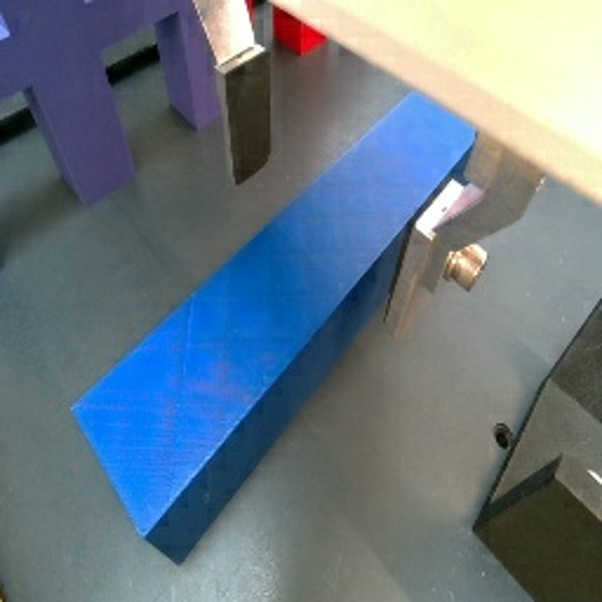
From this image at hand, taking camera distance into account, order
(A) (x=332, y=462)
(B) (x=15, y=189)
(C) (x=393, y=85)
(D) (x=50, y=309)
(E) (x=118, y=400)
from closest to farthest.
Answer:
1. (E) (x=118, y=400)
2. (A) (x=332, y=462)
3. (D) (x=50, y=309)
4. (B) (x=15, y=189)
5. (C) (x=393, y=85)

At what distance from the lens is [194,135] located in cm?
22.1

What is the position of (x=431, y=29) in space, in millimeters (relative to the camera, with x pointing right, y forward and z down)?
(24, 63, -35)

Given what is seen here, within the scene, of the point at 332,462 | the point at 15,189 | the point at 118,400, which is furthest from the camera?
the point at 15,189

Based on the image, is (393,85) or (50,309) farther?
(393,85)

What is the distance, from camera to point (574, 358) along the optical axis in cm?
14.0

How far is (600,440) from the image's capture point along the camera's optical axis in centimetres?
13.5

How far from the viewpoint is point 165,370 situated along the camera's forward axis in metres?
0.109

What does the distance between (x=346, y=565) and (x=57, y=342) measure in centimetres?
13.4

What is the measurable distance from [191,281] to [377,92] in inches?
6.31

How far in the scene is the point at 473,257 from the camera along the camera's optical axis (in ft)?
0.400

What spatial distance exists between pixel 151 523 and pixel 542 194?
22.6cm

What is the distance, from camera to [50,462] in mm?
133

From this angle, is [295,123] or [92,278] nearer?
[92,278]

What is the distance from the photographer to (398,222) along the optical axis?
5.52 inches

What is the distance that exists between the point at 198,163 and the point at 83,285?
0.080 m

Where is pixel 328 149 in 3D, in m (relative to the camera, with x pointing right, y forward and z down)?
(0.020, 0.217, -0.068)

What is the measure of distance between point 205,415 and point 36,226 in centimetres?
14.3

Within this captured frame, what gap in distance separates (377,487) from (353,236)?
0.069 metres

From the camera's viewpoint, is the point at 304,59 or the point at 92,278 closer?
the point at 92,278

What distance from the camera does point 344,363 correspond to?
154 millimetres

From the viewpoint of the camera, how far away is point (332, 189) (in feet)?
0.483

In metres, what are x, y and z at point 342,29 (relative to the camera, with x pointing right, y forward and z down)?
(0.009, 0.071, -0.040)
